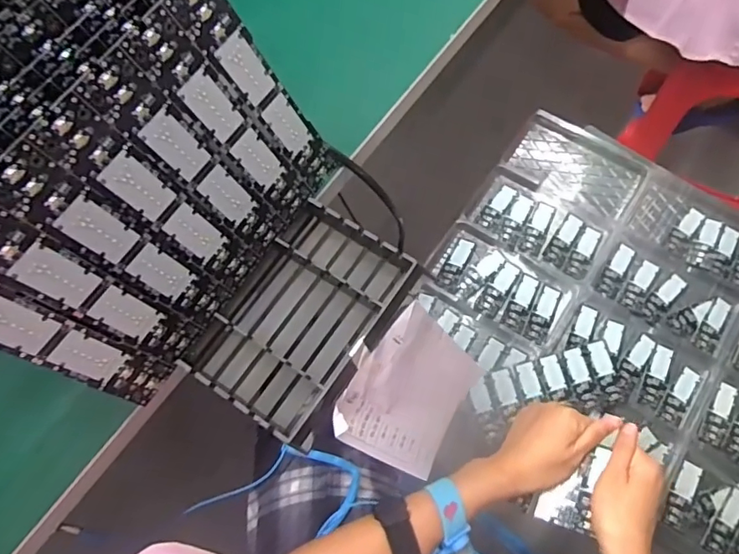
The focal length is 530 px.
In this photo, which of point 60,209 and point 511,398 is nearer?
point 60,209

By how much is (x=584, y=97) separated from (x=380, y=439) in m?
1.158

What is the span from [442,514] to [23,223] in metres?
0.324

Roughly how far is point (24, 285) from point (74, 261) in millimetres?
23

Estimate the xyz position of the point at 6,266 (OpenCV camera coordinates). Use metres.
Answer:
(-0.161, -0.004, 0.266)

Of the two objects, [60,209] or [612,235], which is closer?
[60,209]

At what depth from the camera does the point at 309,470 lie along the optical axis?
1.708ft

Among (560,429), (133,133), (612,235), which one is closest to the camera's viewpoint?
(133,133)

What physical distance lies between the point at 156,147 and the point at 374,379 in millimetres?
188

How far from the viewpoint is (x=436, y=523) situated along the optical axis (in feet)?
1.310

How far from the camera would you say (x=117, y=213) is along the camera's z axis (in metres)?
0.292

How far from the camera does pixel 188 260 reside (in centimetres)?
33.2

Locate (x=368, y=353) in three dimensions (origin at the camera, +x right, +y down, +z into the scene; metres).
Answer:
(0.001, 0.049, 0.344)

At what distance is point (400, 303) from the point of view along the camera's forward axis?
0.351m

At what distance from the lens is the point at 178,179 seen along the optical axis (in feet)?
1.010

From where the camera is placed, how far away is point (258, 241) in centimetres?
36.3

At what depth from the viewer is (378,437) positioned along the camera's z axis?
38.5cm

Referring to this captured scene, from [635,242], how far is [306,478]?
0.468 metres

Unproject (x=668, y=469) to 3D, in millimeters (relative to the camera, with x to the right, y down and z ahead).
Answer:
(325, 209, 533)

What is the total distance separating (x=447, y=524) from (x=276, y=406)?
0.164m

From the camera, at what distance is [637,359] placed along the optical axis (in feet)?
1.890

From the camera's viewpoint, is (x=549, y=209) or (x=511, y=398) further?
(x=549, y=209)

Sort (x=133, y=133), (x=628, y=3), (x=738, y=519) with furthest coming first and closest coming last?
(x=628, y=3) > (x=738, y=519) > (x=133, y=133)
